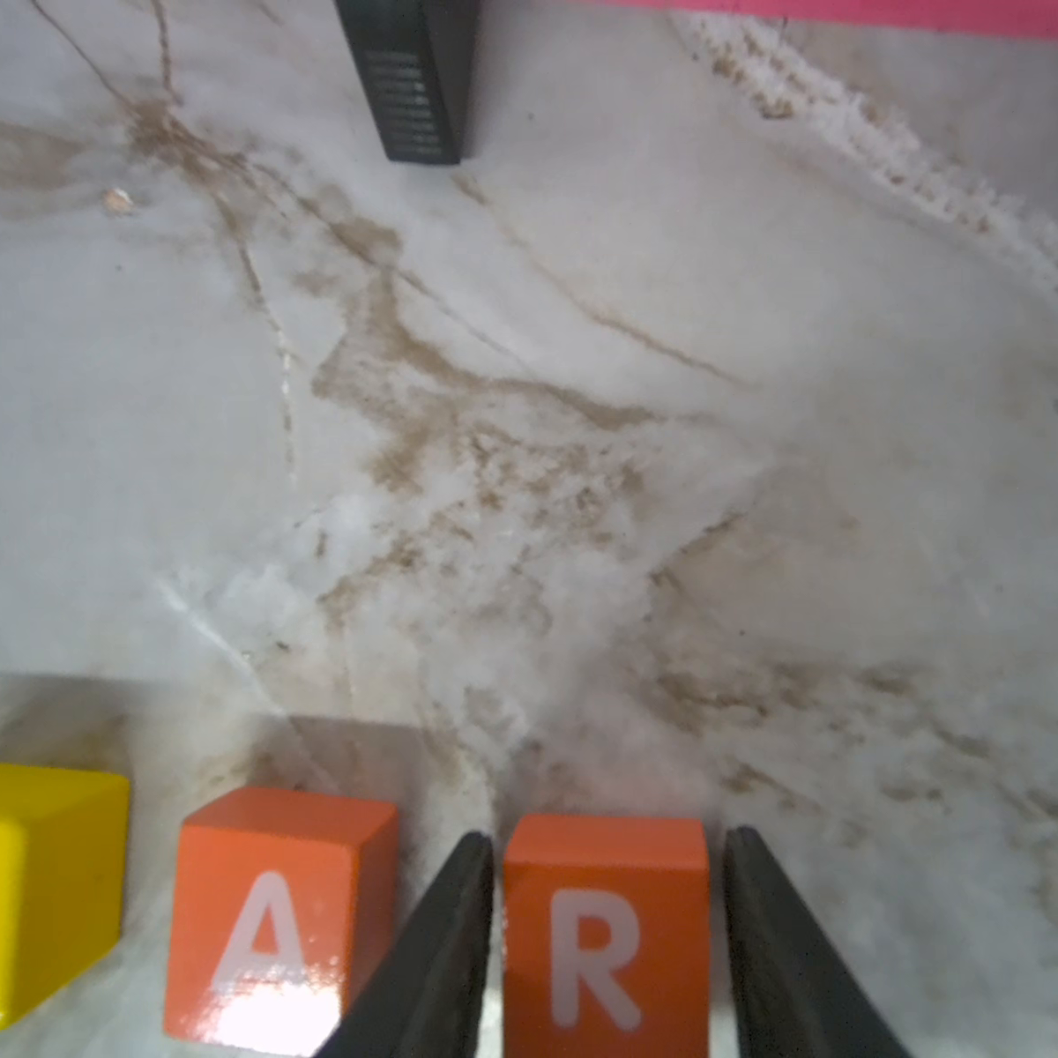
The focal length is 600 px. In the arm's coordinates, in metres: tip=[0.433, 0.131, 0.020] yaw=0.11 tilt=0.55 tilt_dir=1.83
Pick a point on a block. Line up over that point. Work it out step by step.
Block: pixel (274, 916)
Where the gripper would land: (613, 864)
Gap right in the image ≈ -0.051 m
Gap up in the image ≈ -0.005 m
Image right, in the arm's axes = (cos(yaw), sin(yaw)) = (cos(0.11), sin(0.11)) = (0.994, 0.110)
Image up, in the arm's axes = (-sin(yaw), cos(yaw)) = (-0.110, 0.994)
Move = gap right × image right + gap up × image up = -0.051 × (0.994, 0.110) + (-0.005) × (-0.110, 0.994) = (-0.050, -0.011) m
New position = tip + move = (0.433, 0.131) + (-0.050, -0.011) = (0.383, 0.120) m
Length of the move = √((-0.050)² + (-0.011)²) = 0.051 m
Lined up before the move (within 0.02 m)? 0.051 ≥ 0.02, so no
